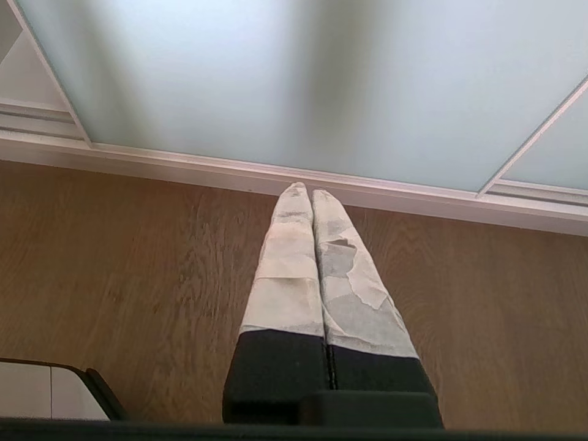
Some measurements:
Prompt: Work out how far pixel (244, 206) is from pixel (463, 239).
[A] 50.0 centimeters [B] 72.5 centimeters
Response: [A] 50.0 centimeters

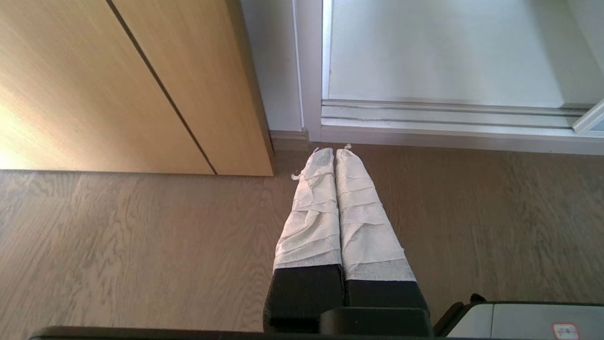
Prompt: Work out how far pixel (210, 261) is from pixel (80, 115).
[A] 42.3 centimeters [B] 21.0 centimeters [C] 170.5 centimeters [D] 84.9 centimeters
Response: [A] 42.3 centimeters

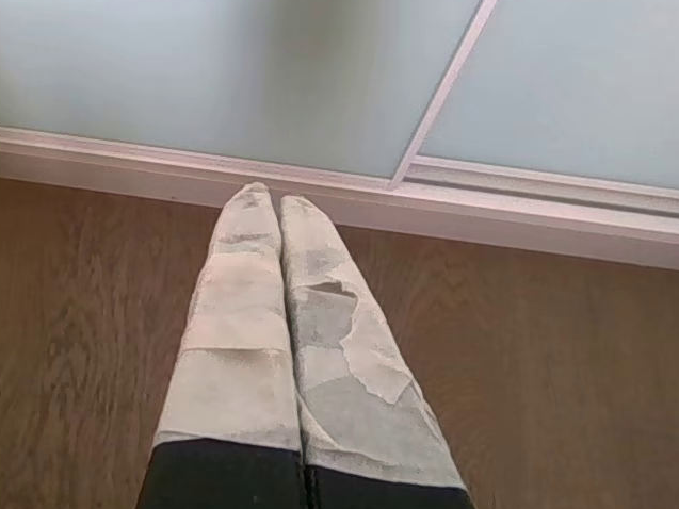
Prompt: Work out how far pixel (422, 272) is from pixel (101, 98).
[A] 129.7 centimeters [B] 91.4 centimeters [C] 64.5 centimeters [D] 45.4 centimeters
Response: [D] 45.4 centimeters

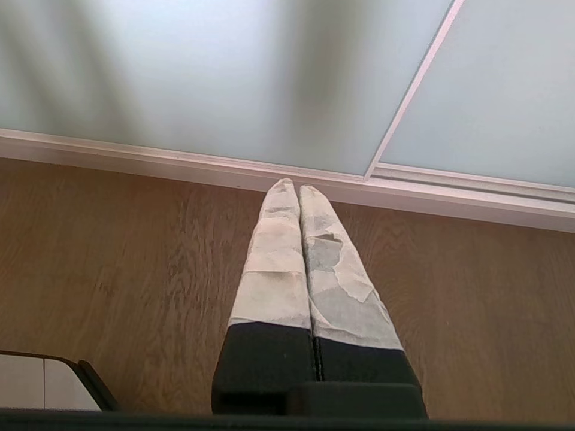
Prompt: Work out how far pixel (365, 93) is from pixel (395, 227).
[A] 75.7 centimeters [B] 37.4 centimeters
Response: [B] 37.4 centimeters

